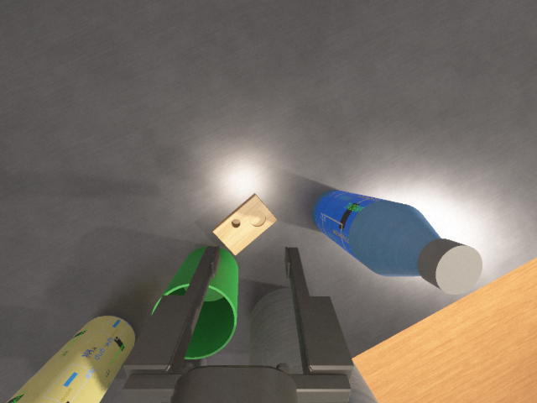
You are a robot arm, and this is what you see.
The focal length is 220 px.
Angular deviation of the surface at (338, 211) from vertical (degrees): 0°
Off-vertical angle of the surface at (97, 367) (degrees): 0°
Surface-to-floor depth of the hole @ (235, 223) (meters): 0.020 m
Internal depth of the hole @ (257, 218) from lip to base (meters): 0.005 m
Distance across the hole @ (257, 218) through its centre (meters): 0.021 m
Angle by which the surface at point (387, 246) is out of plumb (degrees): 27°
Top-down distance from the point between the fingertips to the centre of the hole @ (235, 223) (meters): 0.016 m
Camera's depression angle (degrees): 79°
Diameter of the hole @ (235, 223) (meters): 0.011 m
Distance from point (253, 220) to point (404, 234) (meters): 0.162 m
